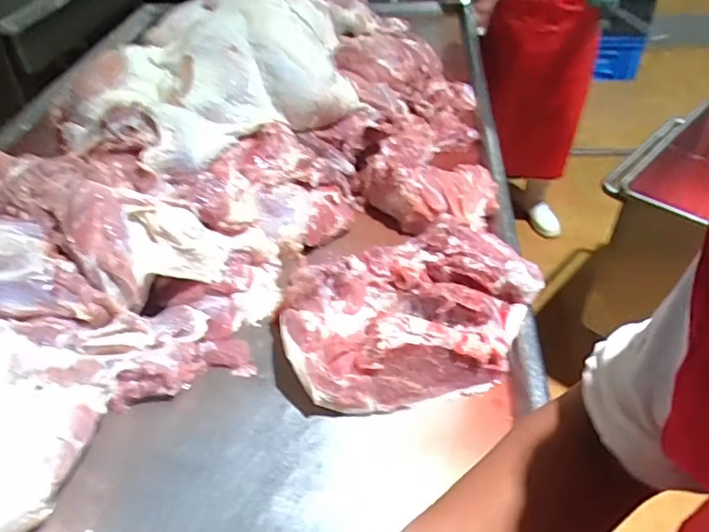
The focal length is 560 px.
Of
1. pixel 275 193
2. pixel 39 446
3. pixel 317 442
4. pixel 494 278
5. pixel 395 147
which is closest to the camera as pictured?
pixel 39 446

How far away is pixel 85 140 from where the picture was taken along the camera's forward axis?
3.155 feet

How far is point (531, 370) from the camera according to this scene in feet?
2.423

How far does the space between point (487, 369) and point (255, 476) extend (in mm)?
321

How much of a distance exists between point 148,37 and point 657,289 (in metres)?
1.364

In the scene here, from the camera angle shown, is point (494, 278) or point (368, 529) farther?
point (494, 278)

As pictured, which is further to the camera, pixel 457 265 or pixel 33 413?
pixel 457 265

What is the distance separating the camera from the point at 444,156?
116.4cm

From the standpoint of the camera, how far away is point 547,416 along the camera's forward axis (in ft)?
1.255

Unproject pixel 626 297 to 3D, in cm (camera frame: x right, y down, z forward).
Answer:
(73.0, 8.3, 149.3)

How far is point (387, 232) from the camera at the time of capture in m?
1.005

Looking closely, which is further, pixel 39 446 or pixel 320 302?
pixel 320 302

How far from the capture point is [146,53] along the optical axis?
1023 mm

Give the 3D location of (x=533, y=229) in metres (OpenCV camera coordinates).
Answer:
(0.741, -0.149, 2.299)

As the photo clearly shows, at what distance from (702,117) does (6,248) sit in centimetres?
182.6

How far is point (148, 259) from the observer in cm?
79.6

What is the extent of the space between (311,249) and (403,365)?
1.069 feet

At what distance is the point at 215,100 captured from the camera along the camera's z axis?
3.204 ft

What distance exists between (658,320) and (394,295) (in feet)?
1.480

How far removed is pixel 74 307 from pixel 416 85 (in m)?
0.848

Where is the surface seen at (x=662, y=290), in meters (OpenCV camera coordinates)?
(0.814, 0.065, 1.471)

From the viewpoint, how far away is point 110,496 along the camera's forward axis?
2.119 ft

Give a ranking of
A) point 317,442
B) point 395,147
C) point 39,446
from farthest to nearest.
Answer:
point 395,147, point 317,442, point 39,446
